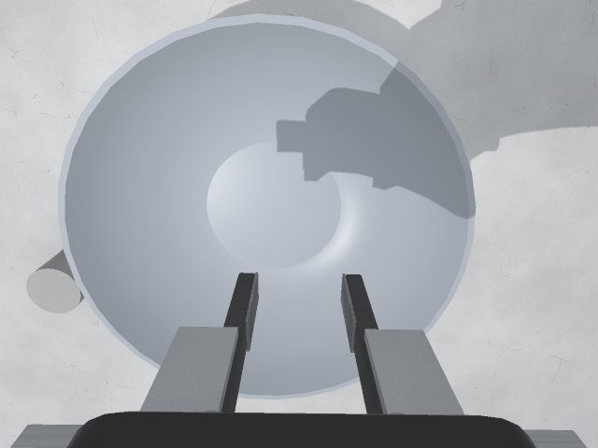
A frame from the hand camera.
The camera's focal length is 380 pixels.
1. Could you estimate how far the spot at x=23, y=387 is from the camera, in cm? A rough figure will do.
28 cm
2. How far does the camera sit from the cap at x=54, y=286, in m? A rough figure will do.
0.21 m
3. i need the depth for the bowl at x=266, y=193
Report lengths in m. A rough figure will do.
0.22 m
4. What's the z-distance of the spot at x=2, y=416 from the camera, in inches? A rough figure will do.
11 in
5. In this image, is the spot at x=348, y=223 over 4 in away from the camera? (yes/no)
yes
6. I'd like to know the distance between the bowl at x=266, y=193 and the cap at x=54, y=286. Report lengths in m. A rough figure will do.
0.13 m
